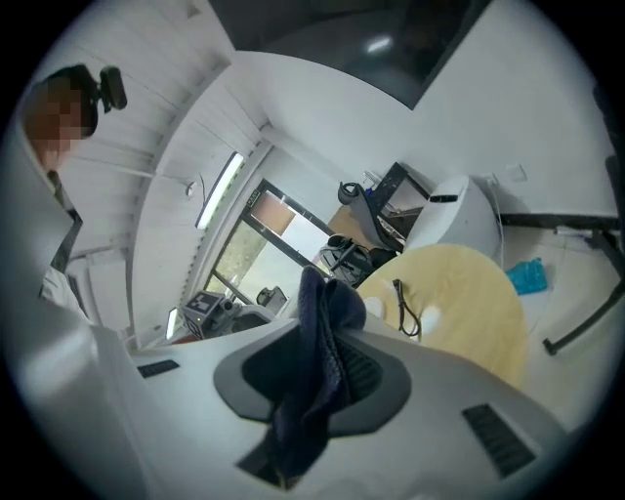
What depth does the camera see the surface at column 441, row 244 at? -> 12.0 in
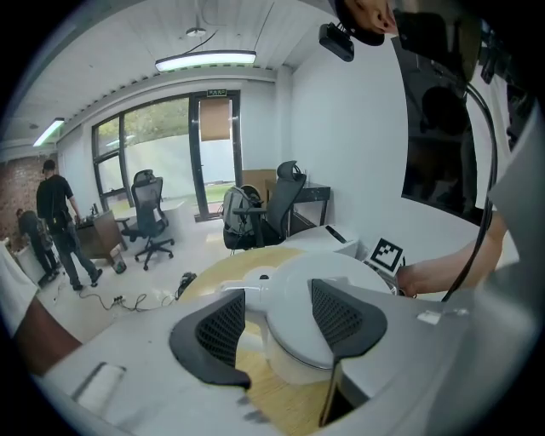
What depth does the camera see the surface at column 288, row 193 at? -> 42.3 in
